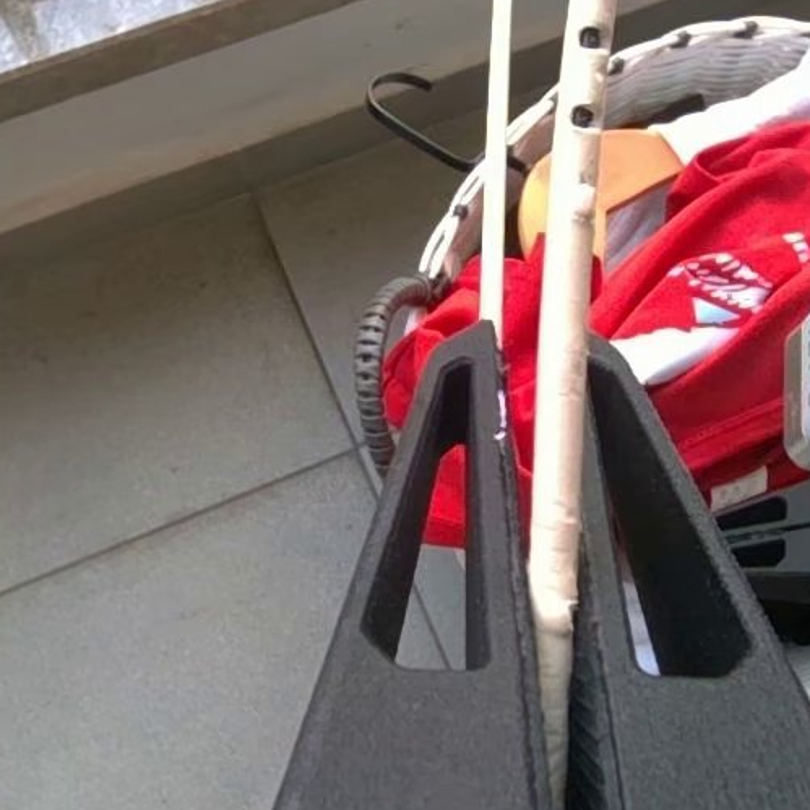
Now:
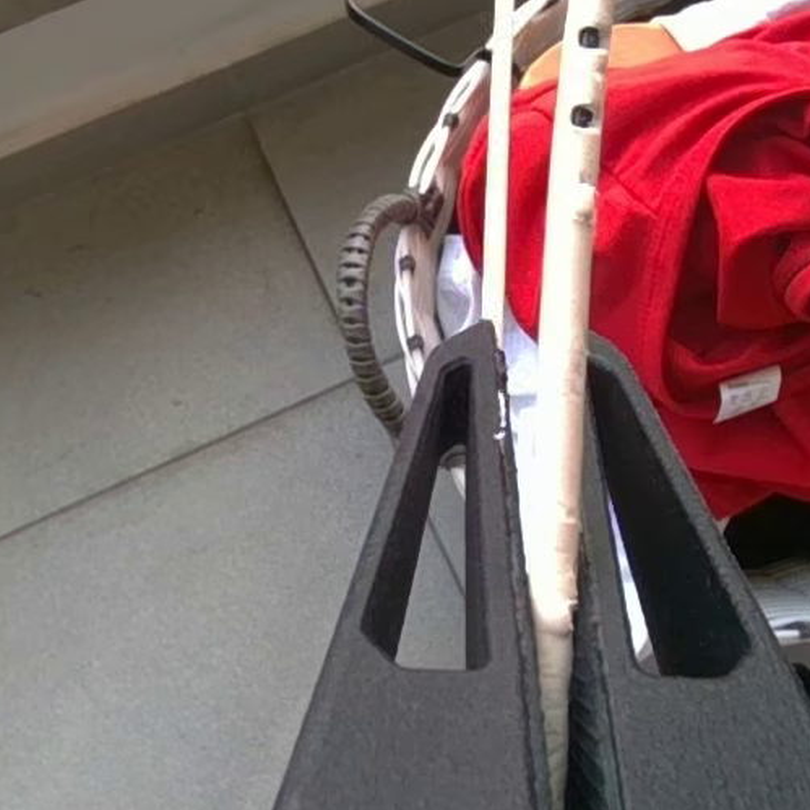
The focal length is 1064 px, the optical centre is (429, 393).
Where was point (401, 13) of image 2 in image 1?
[413, 108]
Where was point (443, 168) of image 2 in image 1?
[452, 254]
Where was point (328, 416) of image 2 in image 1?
[322, 487]
